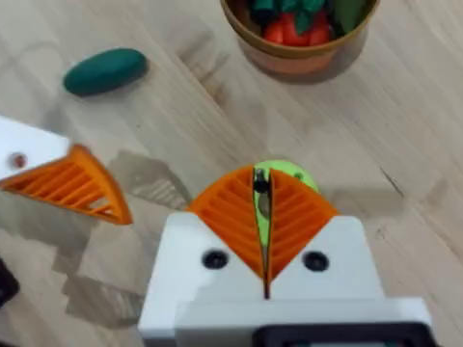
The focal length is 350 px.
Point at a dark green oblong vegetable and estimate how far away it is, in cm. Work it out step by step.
Location: (105, 70)
Edge pixels: (65, 87), (144, 56)
Size in pixels = sqrt((144 - 65)^2 + (87 - 56)^2) = 85 px
True size: about 9.0 cm
Distance from the camera = focal length * true size / size in pixels = 350 * 9.0 / 85 = 37.1 cm
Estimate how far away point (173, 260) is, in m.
0.123
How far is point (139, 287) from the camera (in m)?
0.371
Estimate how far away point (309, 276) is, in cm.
11.5
